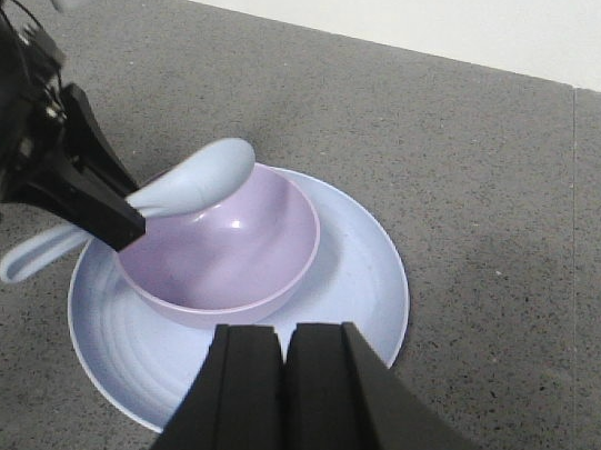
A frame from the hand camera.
Q: Which is closer: the spot at 128,167, the spot at 217,391?
a) the spot at 128,167
b) the spot at 217,391
A: b) the spot at 217,391
Q: How far is the spot at 409,115 away from the spot at 128,167?
a) 10.7 centimeters
b) 27.3 centimeters
c) 6.7 centimeters
d) 17.1 centimeters
A: b) 27.3 centimeters
Q: how far the spot at 267,401 from the spot at 217,391
Use cm.
A: 0.9 centimeters
